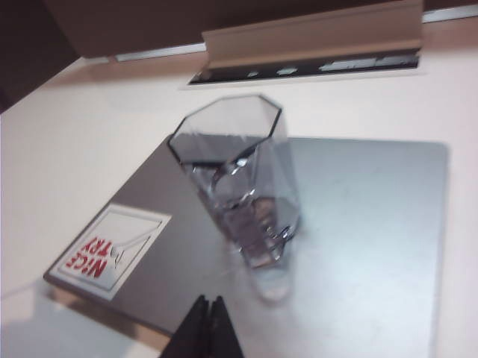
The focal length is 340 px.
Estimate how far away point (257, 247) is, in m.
0.248
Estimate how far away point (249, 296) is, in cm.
24.4
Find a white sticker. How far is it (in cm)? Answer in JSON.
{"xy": [100, 261], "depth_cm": 31.6}
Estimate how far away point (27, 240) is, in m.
0.409
